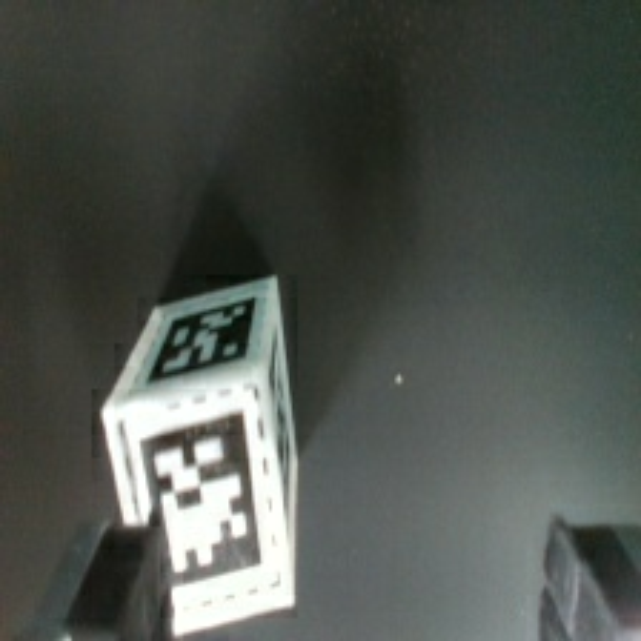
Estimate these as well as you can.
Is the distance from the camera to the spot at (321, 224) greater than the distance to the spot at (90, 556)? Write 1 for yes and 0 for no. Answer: 1
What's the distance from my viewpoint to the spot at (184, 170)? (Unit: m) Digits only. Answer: 0.106
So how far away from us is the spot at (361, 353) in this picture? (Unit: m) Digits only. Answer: 0.117
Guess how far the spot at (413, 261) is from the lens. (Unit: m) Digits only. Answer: 0.112
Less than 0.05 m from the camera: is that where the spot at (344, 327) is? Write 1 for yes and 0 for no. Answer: 0
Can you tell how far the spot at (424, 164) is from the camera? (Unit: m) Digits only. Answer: 0.108
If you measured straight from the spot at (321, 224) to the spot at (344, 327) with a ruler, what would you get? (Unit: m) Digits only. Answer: 0.016
